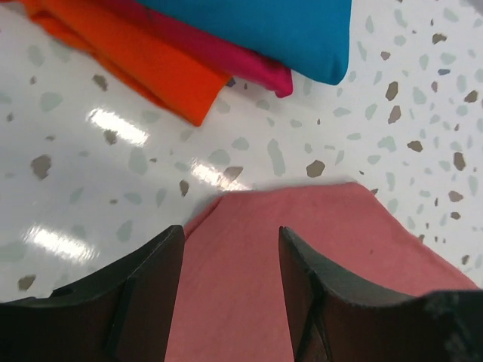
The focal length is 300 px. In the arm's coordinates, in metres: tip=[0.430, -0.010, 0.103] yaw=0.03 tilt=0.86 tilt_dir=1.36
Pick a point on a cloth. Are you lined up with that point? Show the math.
Cloth: at (164, 75)
Spot straight below the gripper: (204, 212)
Gap right in the image ≈ -0.030 m
Gap up in the image ≈ 0.097 m
Image right, in the arm's axes = (cos(yaw), sin(yaw)) = (cos(0.03), sin(0.03)) = (1.000, 0.030)
Image up, in the arm's axes = (-sin(yaw), cos(yaw)) = (-0.030, 1.000)
Move = gap right × image right + gap up × image up = -0.030 × (1.000, 0.030) + 0.097 × (-0.030, 1.000) = (-0.033, 0.096) m
Goal = tip + move = (0.430, -0.010) + (-0.033, 0.096) = (0.397, 0.086) m
Distance to move = √((-0.033)² + 0.096²) = 0.102 m
Lined up (within 0.02 m)? 0.102 ≥ 0.02, so no
